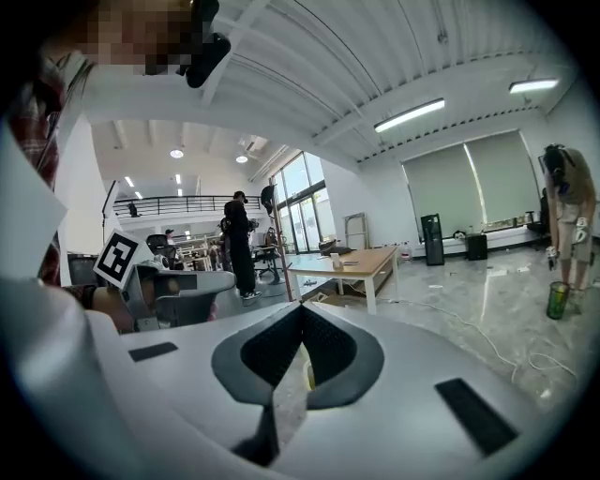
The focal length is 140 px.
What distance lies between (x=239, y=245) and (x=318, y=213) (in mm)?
4019

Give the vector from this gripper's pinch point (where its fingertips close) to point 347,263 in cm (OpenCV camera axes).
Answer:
(44.0, 22.8, 121.3)

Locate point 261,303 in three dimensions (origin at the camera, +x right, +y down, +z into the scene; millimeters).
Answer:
(-573, 946, 1802)

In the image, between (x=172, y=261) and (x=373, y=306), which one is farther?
(x=172, y=261)

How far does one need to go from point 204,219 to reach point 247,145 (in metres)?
3.928

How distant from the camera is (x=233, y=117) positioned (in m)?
1.442

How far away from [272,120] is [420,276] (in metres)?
3.694

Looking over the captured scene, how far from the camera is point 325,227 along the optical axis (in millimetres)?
5393

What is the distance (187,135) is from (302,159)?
16.304 ft

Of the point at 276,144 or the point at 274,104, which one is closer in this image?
the point at 274,104

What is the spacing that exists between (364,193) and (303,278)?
295.7 cm

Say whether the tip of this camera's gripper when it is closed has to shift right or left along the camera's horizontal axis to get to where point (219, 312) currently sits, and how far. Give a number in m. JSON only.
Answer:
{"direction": "left", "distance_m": 1.108}

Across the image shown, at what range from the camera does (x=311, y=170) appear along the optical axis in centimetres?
544.3

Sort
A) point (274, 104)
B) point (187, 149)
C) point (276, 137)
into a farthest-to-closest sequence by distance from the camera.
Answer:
point (187, 149) > point (276, 137) > point (274, 104)

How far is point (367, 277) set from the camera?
1004mm

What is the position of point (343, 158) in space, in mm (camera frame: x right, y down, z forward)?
(1013, -1882, 3189)

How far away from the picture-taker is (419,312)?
124.6cm

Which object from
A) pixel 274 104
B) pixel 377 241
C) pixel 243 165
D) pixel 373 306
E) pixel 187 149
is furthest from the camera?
pixel 243 165

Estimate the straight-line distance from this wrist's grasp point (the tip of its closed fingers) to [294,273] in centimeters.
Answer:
156.1

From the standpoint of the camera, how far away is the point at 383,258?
1.265m

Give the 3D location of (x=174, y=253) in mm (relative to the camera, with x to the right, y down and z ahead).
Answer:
(-1843, 271, 1626)

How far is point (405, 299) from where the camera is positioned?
1612 mm

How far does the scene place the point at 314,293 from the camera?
197.6 centimetres

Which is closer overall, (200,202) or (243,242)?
(243,242)

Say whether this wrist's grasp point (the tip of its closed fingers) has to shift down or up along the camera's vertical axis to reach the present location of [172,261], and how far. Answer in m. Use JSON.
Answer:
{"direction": "down", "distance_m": 0.317}

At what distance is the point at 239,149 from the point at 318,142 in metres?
5.345

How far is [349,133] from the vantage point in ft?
7.937
